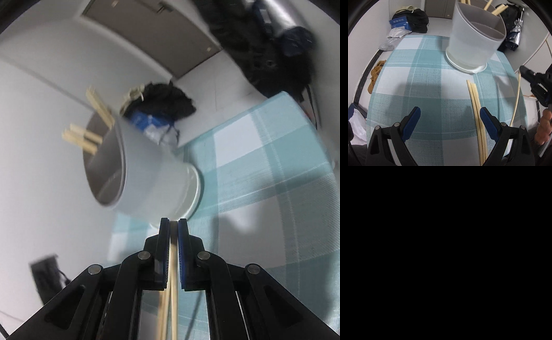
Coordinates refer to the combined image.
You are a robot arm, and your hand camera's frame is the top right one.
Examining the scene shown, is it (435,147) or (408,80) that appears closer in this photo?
(435,147)

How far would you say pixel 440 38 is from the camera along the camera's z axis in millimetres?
238

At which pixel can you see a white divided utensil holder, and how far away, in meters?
(474, 42), 0.108 meters

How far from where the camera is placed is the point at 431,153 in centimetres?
9.2

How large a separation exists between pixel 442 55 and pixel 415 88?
11.5cm

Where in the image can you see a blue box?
[400, 23]

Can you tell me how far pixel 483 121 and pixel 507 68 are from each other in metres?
0.258

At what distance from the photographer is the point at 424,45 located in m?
0.206

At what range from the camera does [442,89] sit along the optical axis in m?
0.151

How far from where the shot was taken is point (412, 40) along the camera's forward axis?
211mm

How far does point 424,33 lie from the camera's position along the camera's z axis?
38.43 inches

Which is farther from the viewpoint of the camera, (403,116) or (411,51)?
(411,51)

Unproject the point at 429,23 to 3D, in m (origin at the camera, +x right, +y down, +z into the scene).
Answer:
(-0.439, -1.382, 1.249)

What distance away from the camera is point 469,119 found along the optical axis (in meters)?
0.132

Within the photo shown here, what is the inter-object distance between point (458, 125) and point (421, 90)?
92mm

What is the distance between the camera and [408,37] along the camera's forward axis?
0.710 ft

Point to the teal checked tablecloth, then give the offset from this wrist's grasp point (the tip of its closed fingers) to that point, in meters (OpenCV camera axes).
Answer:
[424, 79], offset (-0.051, -0.051, 0.023)

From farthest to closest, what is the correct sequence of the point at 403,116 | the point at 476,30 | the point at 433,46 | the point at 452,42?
the point at 433,46 > the point at 452,42 > the point at 403,116 > the point at 476,30

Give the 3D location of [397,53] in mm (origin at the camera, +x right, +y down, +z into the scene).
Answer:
(-147, -94, 171)

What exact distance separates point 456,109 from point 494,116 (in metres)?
0.072

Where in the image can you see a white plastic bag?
[355,123]
